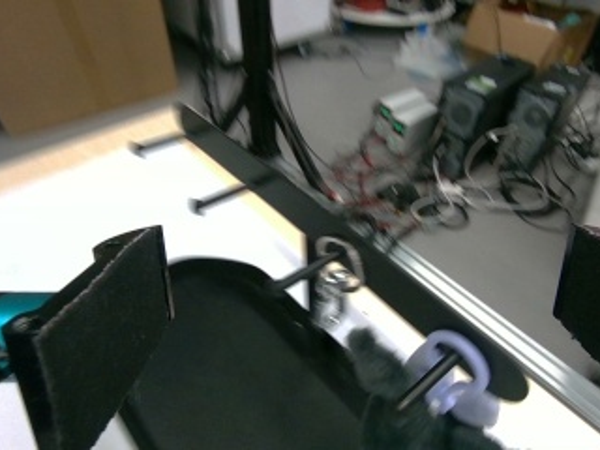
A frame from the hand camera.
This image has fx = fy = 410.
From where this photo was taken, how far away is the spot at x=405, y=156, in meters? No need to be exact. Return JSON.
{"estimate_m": 1.6}
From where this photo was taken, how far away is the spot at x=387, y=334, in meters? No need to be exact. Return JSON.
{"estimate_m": 0.4}
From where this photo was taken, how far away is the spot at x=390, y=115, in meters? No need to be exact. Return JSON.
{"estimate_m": 1.6}
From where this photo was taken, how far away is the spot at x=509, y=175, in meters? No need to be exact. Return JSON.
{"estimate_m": 1.5}
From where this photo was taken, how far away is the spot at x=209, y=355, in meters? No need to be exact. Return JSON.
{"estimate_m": 0.3}
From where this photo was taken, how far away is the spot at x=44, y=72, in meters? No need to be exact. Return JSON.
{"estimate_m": 1.6}
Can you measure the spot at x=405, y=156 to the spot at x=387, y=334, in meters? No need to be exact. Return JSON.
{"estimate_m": 1.4}
